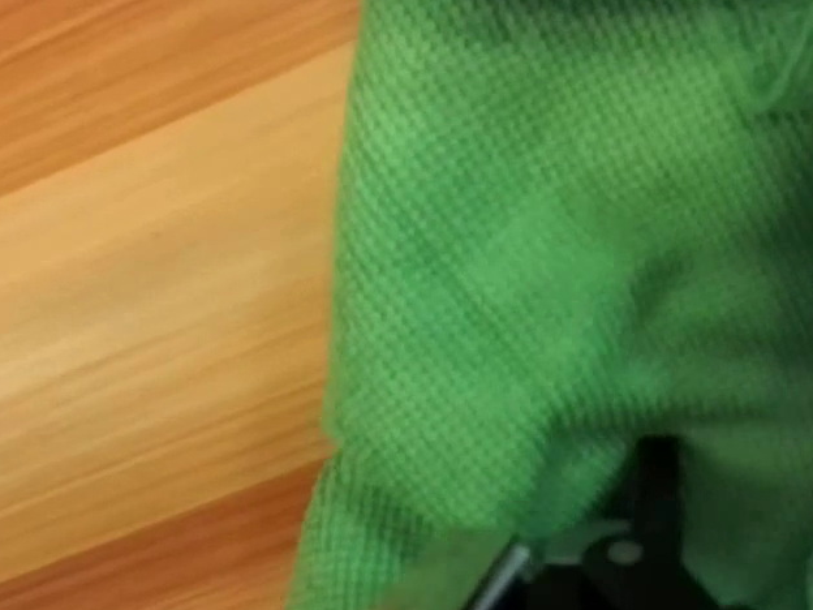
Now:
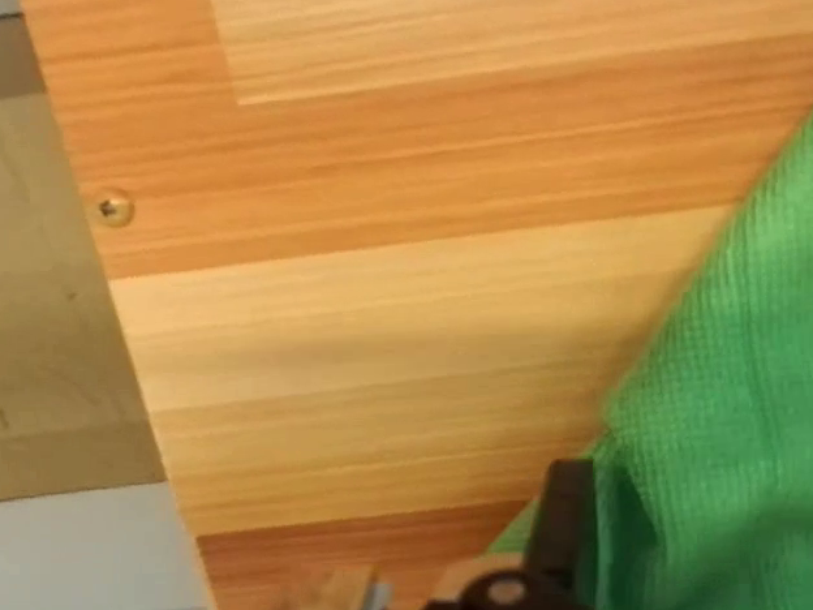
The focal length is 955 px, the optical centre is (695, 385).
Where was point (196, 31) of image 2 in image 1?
out of view
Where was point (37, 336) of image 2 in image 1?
out of view
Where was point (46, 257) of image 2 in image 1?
out of view
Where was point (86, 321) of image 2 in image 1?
out of view
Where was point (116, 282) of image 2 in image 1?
out of view
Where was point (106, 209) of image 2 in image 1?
out of view
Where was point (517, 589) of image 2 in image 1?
on the gripper
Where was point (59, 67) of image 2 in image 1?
out of view
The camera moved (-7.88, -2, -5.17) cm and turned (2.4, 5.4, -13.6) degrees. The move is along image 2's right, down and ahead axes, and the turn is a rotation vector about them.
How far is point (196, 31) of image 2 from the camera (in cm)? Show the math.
Same point in image 1: out of view, so can't triangulate
Depth by eye ~ 18.6 cm
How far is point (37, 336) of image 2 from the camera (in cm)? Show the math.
Same point in image 1: out of view, so can't triangulate
Depth by eye ~ 30.6 cm
